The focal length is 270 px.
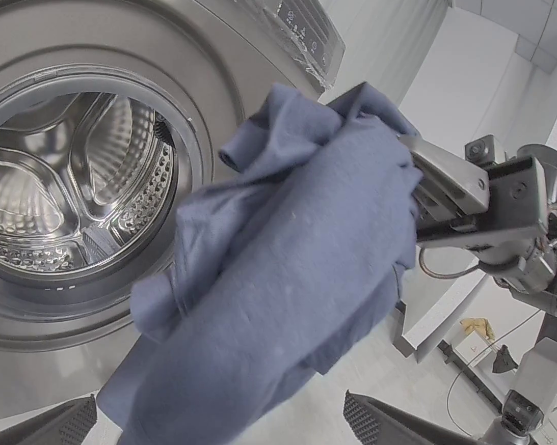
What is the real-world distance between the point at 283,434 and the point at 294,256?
2.633 ft

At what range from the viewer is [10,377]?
0.221 meters

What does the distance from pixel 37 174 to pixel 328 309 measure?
22.36 inches

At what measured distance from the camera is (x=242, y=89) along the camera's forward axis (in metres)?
0.314

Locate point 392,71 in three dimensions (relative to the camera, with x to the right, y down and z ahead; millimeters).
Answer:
(863, -1104, 1825)

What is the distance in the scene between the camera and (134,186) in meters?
0.568

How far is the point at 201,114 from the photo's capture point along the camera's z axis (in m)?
0.301

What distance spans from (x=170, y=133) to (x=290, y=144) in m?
0.218

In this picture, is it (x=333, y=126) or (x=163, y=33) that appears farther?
(x=163, y=33)

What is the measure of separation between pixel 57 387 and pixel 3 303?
262 millimetres

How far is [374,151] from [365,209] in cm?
3.2

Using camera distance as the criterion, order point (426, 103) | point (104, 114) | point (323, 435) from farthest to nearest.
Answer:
point (426, 103)
point (323, 435)
point (104, 114)

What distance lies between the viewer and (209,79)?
277 millimetres

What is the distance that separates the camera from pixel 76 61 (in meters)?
0.164

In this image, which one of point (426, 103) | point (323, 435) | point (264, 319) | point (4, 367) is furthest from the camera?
point (426, 103)

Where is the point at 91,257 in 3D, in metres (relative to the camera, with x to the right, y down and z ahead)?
(-0.406, 0.066, 0.481)

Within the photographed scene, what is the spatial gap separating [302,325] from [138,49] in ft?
0.862

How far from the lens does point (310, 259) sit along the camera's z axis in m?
0.102

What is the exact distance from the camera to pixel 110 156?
1.630ft

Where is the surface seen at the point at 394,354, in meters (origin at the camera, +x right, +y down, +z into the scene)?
(0.815, 0.842, 1.621)

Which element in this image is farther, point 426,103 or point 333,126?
point 426,103

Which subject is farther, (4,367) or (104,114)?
(104,114)

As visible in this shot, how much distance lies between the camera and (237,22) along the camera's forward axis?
249 mm
